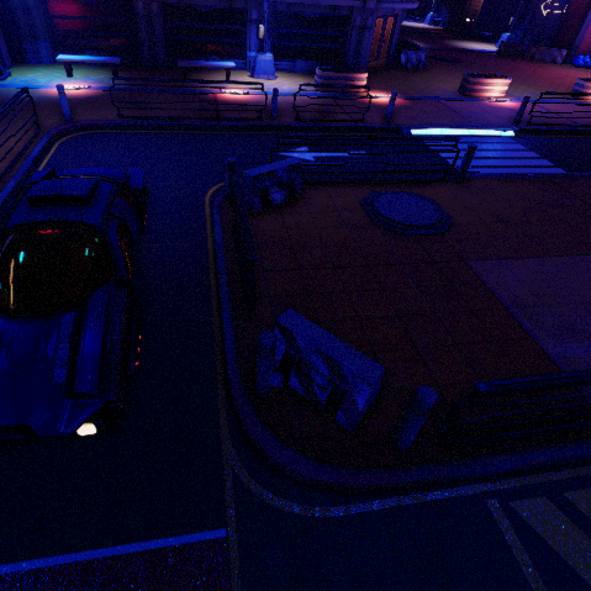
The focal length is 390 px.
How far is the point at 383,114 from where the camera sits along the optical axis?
15.6 meters

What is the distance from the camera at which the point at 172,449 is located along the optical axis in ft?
16.0

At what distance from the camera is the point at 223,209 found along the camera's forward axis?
888 centimetres

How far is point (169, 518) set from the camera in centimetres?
431

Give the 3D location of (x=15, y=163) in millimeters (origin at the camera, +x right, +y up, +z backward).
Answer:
(-7125, 3367, -9512)

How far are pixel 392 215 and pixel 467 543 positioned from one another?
655cm

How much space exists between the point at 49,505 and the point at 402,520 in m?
3.87

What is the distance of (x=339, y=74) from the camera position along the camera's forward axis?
16834mm

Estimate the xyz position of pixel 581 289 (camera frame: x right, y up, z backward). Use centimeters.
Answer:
(552, 15, -794)

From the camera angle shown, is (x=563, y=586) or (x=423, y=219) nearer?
(x=563, y=586)

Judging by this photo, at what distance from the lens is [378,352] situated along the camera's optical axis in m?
6.16

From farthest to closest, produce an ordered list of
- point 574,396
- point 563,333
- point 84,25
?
point 84,25 > point 563,333 > point 574,396

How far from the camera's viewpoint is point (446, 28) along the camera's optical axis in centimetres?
3736

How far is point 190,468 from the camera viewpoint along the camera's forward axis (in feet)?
15.5

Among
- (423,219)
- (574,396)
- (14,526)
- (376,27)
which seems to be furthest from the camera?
(376,27)

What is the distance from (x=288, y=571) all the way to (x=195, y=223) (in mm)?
6678

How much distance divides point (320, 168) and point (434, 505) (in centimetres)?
922

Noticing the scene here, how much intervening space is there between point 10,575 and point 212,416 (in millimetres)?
2452

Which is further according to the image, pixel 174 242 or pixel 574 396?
pixel 174 242

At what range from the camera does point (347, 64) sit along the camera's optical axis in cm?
1977

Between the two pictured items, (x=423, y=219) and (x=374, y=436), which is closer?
(x=374, y=436)

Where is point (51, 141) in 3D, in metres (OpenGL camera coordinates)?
(-7.22, 4.57, -11.07)

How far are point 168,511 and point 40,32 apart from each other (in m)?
20.7
